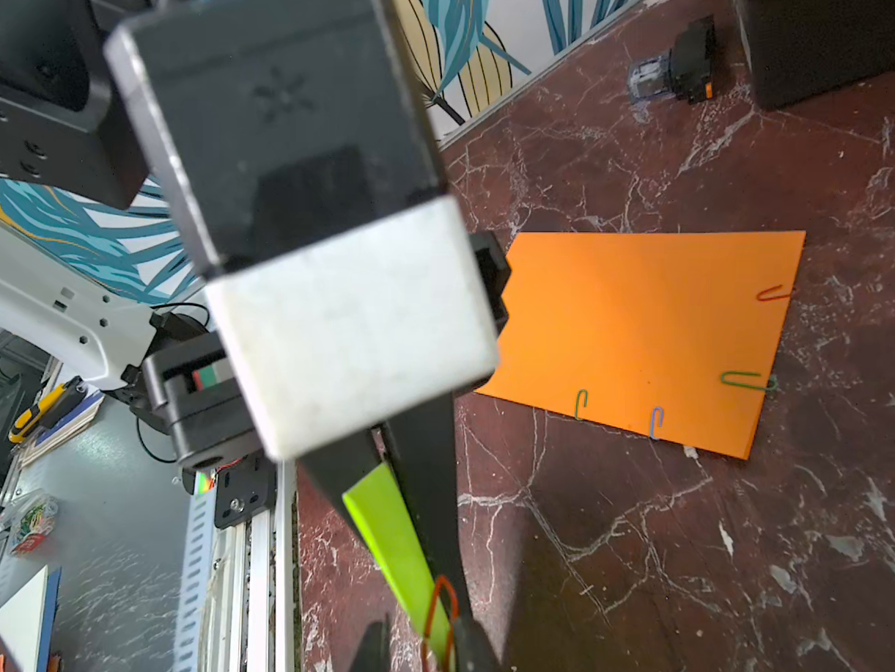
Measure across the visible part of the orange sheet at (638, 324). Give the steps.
Physical size ≈ 14.7 cm
Edges: (617, 427), (658, 233)
Size in the image = √((658 − 617)² + (427 − 233)²) = 198 px
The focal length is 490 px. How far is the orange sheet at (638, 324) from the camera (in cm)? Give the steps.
Depth = focal length × physical size ÷ size in the image = 490 × 14.7 ÷ 198 = 36.4 cm
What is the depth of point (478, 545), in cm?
34.0
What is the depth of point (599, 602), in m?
0.285
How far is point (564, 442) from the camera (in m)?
0.341
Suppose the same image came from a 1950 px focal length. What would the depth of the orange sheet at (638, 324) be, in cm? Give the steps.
Depth = focal length × physical size ÷ size in the image = 1950 × 14.7 ÷ 198 = 144.8 cm
